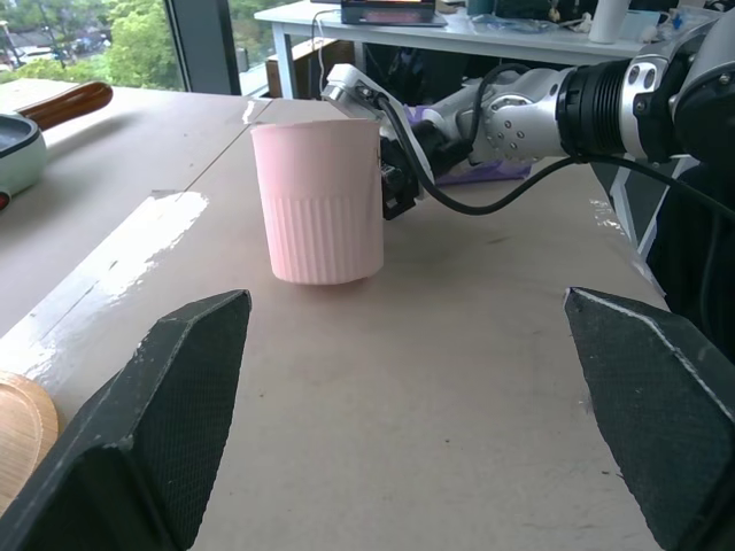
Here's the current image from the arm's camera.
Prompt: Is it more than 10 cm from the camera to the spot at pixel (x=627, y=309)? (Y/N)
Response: N

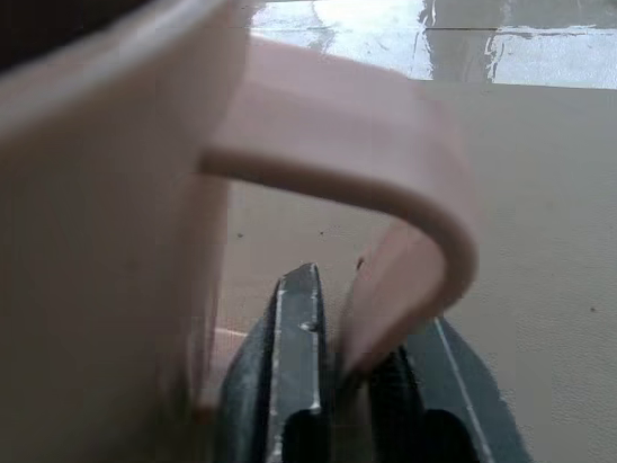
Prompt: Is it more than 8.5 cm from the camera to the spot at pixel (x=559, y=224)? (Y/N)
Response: Y

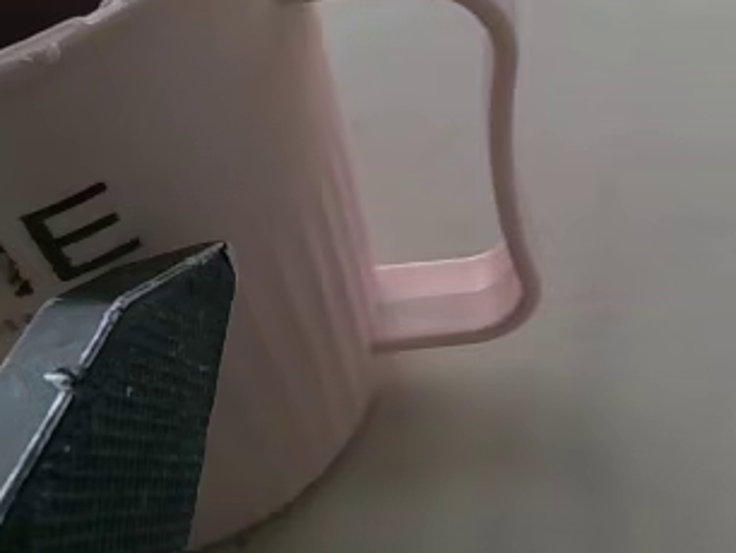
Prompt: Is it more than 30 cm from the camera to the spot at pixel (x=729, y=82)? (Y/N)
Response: N

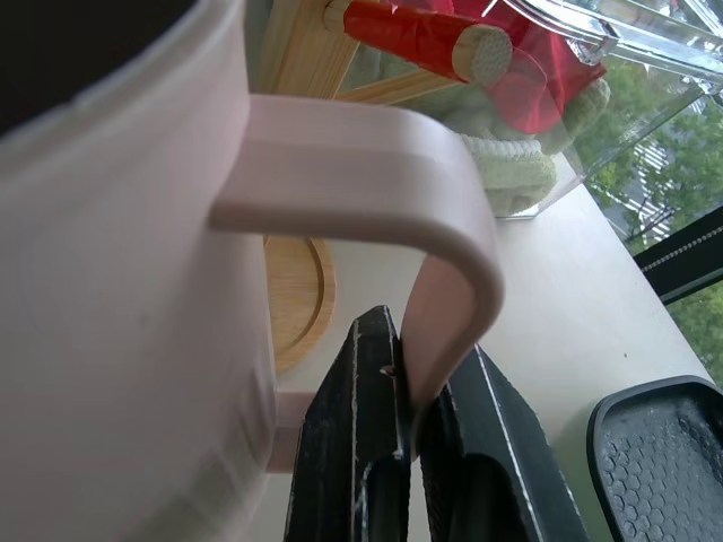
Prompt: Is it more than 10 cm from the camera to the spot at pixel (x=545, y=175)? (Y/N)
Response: Y

